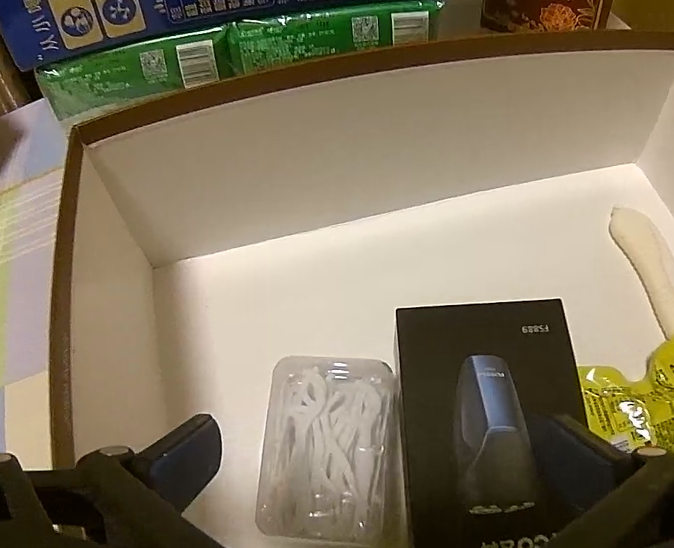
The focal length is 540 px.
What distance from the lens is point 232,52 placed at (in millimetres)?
301

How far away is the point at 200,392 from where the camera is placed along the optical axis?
0.267 meters

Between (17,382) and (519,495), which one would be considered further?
(17,382)

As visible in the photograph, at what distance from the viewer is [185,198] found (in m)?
0.269

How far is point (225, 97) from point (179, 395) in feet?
0.489

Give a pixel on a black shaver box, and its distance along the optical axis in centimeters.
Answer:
(483, 401), 20.9 centimeters

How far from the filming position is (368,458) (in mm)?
220

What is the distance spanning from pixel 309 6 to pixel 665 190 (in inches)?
10.15

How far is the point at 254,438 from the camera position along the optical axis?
0.829 ft

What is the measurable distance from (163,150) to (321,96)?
0.078 meters

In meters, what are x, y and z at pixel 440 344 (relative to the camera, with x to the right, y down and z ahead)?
(0.044, 0.030, 0.225)

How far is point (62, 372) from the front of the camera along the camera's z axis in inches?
6.22

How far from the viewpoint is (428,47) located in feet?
0.762

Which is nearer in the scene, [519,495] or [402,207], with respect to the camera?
[519,495]

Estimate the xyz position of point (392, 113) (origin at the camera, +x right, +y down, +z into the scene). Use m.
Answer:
(0.027, -0.080, 0.257)

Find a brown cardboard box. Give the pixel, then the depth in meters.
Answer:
(65, 293), 0.176 meters

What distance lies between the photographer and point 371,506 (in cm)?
21.1

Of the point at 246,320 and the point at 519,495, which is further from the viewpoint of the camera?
the point at 246,320

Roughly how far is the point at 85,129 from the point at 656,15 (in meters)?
0.723
